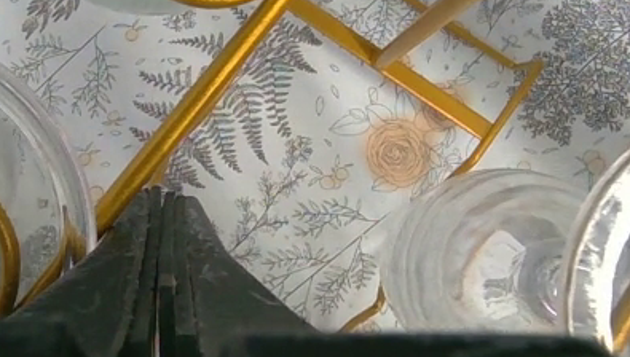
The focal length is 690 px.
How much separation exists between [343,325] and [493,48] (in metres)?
0.20

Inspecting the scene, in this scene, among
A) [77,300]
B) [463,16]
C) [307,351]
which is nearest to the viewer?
[307,351]

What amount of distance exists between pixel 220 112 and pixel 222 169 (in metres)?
0.04

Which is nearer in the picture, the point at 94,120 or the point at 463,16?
the point at 94,120

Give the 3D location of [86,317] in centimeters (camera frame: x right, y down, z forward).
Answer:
(-2.6, 1.6, 7.7)

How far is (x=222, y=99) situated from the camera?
0.44 meters

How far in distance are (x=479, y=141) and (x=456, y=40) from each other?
6.6cm

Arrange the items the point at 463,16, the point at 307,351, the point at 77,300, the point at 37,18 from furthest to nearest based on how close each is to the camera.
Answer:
the point at 463,16 → the point at 37,18 → the point at 77,300 → the point at 307,351

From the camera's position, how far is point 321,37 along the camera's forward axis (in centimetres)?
45.2

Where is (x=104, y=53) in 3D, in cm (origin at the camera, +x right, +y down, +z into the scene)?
(-13.9, -8.3, 43.5)

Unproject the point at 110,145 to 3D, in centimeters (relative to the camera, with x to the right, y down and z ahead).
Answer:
(-13.3, -2.1, 43.4)

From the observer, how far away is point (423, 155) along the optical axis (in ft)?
1.50

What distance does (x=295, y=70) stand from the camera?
17.68 inches

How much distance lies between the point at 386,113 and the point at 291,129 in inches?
2.43

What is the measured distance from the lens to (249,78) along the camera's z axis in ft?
1.46

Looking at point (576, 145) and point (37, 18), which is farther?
point (576, 145)

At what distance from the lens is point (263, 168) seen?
445 millimetres

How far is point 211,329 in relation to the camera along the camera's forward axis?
76mm

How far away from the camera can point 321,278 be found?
1.467 ft

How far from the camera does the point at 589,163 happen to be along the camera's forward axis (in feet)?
1.54

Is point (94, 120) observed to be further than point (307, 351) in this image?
Yes

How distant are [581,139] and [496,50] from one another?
0.248ft

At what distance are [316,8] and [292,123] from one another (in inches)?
3.04
